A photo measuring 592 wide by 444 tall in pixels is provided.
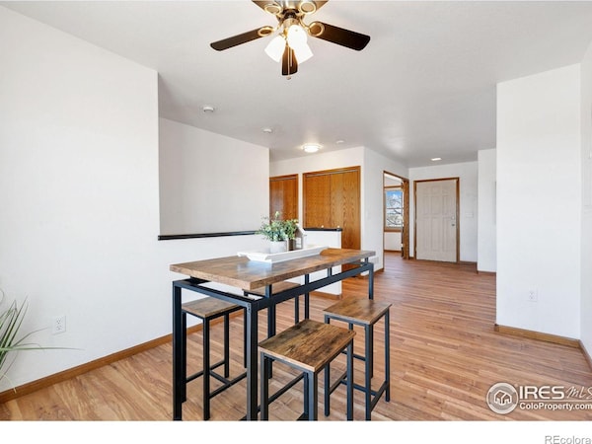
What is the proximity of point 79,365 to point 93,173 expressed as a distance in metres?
1.34

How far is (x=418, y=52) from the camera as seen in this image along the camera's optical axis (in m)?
2.13

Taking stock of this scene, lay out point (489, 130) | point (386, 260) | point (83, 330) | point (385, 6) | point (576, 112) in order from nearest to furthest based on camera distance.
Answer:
1. point (385, 6)
2. point (83, 330)
3. point (576, 112)
4. point (489, 130)
5. point (386, 260)

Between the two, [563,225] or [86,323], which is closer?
[86,323]

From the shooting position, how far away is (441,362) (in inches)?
84.8

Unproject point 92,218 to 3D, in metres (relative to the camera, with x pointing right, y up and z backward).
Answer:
(-1.45, 0.02, -2.03)

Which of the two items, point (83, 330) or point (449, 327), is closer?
point (83, 330)

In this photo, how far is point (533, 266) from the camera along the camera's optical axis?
2539mm

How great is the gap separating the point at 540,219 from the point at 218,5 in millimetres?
2939

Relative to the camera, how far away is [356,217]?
16.6 ft

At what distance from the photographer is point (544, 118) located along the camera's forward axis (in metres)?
2.47

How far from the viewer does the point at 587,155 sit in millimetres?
2145

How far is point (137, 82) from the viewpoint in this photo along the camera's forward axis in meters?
2.29

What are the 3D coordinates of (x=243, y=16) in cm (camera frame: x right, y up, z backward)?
(-32, 125, -174)

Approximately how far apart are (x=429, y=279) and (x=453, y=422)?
3.92 metres

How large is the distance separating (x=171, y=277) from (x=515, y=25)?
3.10 meters

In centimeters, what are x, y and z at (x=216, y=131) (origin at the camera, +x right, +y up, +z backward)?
(-112, 128, -405)

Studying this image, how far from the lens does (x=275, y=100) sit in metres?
2.97

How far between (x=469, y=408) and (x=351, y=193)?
12.4 ft

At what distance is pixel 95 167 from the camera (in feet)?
6.69

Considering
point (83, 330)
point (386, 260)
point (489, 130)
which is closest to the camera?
point (83, 330)

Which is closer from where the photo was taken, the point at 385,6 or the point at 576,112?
the point at 385,6

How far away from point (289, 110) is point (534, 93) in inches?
88.8
